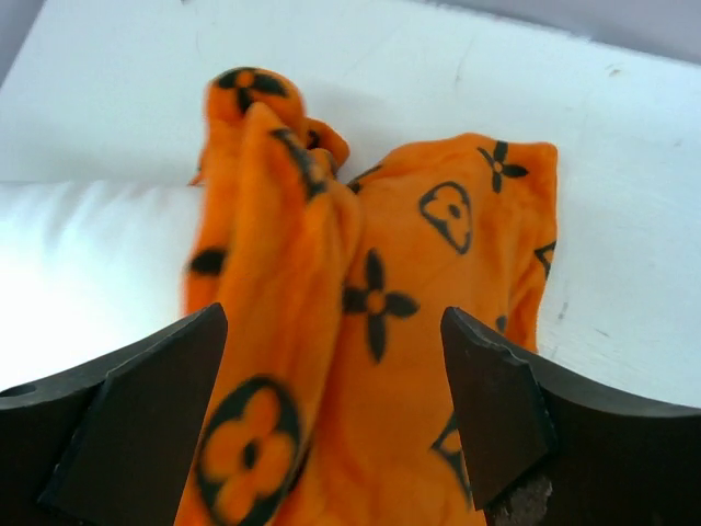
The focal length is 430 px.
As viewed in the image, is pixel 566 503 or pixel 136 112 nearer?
pixel 566 503

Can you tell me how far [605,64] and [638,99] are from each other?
4.3 cm

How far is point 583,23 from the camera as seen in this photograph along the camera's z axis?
37.0 cm

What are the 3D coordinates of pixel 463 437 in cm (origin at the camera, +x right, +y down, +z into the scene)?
(3.0, 4.7, 12.2)

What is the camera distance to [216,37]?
0.52 meters

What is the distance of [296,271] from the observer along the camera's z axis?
224 mm

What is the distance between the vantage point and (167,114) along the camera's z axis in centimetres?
51.9

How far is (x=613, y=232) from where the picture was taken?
34.7 centimetres

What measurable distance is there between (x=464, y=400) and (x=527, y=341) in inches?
9.19

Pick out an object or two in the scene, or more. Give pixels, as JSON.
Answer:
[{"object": "pillowcase", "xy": [362, 329]}]

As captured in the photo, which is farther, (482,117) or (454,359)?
(482,117)

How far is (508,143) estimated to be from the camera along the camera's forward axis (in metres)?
0.36

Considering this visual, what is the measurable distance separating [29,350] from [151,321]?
8.7cm

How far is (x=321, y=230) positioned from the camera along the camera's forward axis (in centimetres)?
22.7

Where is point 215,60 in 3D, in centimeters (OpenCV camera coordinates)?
(-16.8, -24.9, 51.3)

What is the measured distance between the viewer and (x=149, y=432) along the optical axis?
94mm

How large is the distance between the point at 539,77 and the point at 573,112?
0.150ft

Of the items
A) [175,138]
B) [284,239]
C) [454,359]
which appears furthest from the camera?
[175,138]
